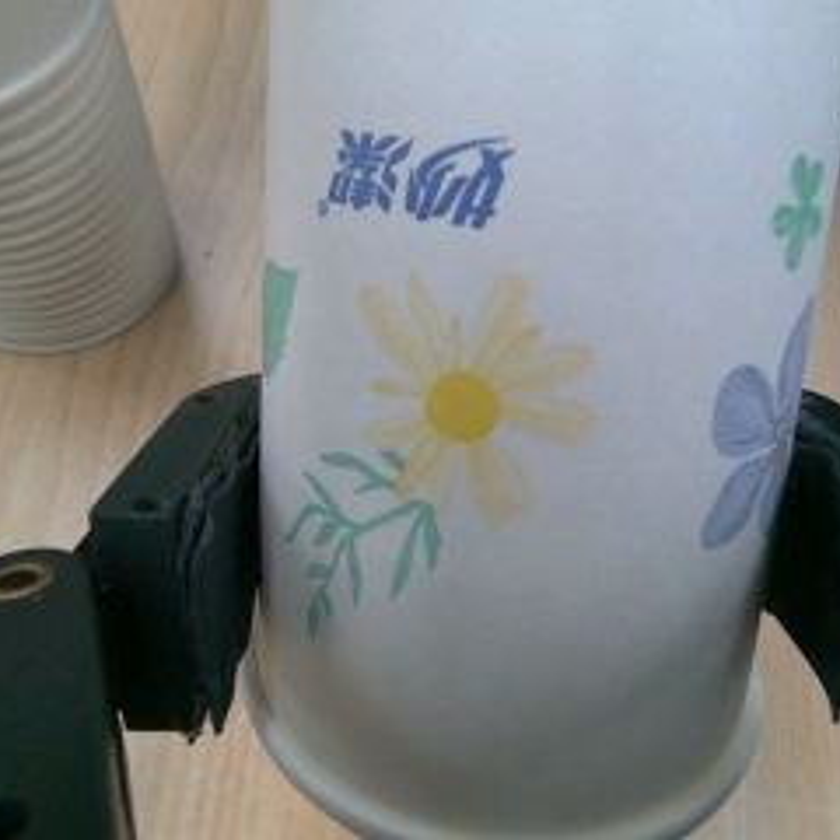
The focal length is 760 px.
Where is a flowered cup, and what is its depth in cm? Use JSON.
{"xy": [554, 159], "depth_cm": 5.9}
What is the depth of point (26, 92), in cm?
14.2
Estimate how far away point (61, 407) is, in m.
0.22
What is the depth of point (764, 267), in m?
0.07
